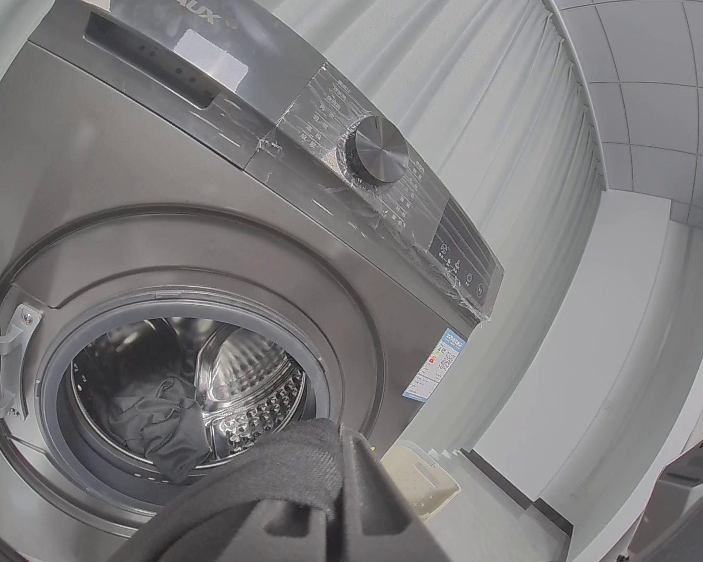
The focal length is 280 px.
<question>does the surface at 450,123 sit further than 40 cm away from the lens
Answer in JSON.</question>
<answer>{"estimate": true}</answer>
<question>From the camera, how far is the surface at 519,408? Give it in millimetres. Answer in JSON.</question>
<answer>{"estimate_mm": 1953}</answer>
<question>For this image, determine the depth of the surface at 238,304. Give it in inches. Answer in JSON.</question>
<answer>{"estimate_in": 8.6}</answer>
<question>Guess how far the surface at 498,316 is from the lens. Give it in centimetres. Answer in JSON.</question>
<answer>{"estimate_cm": 150.0}</answer>
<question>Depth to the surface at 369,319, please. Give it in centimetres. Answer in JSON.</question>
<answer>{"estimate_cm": 28.8}</answer>
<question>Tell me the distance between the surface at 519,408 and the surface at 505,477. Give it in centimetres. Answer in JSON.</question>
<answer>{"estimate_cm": 57.2}</answer>
